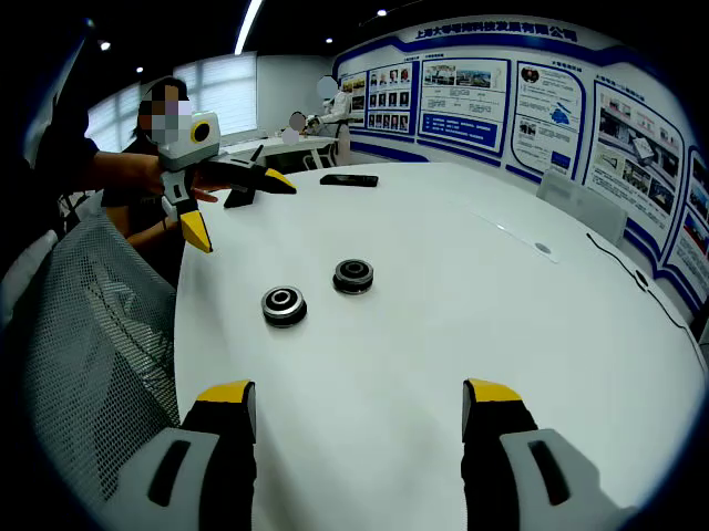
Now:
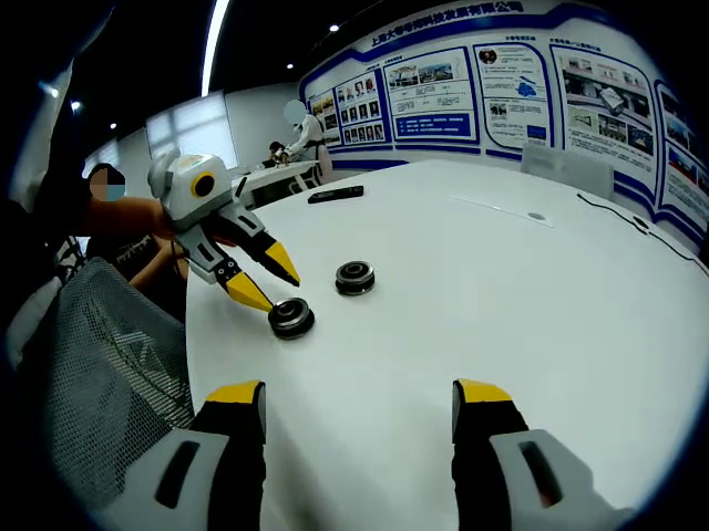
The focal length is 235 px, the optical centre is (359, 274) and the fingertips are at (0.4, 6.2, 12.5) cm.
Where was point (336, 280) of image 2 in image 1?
[334, 275]
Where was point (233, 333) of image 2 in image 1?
[223, 310]
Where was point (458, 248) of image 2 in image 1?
[460, 265]
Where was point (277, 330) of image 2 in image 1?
[268, 317]
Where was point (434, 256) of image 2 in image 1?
[436, 268]
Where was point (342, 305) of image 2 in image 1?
[337, 302]
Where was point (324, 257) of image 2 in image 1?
[325, 246]
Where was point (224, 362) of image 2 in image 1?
[211, 339]
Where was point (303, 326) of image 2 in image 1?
[295, 317]
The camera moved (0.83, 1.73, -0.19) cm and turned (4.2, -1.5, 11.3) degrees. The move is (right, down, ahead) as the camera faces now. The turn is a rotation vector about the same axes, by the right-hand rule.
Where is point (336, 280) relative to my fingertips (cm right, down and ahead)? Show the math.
In image 1: (334, 275)
Lens distortion: small
Without the rotation = (334, 275) rotated by (-4.2, 1.5, -11.3) degrees = (342, 296)
Shift in y = 296 - 280 = 16 px
Pixels from centre = 296 - 274 = 22 px
Depth = (focal length × move down - pixels from centre × move ahead) / shift = (235 × 1.73 - 22 × (-0.19)) / 16 = (406.55 - (-4.18)) / 16 = 410.73 / 16 = 25.7 cm
Right of the camera = (x - centre x) × depth / focal length = (336 - 359) × 25.7 / 235 = -2.5 cm
Down from the camera = (y - centre y) × depth / focal length = (280 - 274) × 25.7 / 235 = 0.7 cm
From the fingertips = (right, down, depth) - fingertips = (-2.5, 0.7, 25.7) - (0.4, 6.2, 12.5) = (-2.9, -5.5, 13.2) cm
Is that point where the fingertips would close? no
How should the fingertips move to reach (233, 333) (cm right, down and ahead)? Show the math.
In image 1: (223, 310)
Lens distortion: large, but it has little effect on this depth
Without the rotation = (223, 310) rotated by (-4.2, 1.5, -11.3) degrees = (240, 353)
Shift in y = 353 - 333 = 20 px
Pixels from centre = 353 - 274 = 79 px
Depth = (focal length × move down - pixels from centre × move ahead) / shift = (235 × 1.73 - 79 × (-0.19)) / 20 = (406.55 - (-15.01)) / 20 = 421.56 / 20 = 21.1 cm
Right of the camera ≈ -12.9 cm
Down from the camera ≈ 6.1 cm
From the fingertips = (right, down, depth) - fingertips = (-12.9, 6.1, 21.1) - (0.4, 6.2, 12.5) = (-13.3, -0.1, 8.6) cm
Is that point where the fingertips would close? no
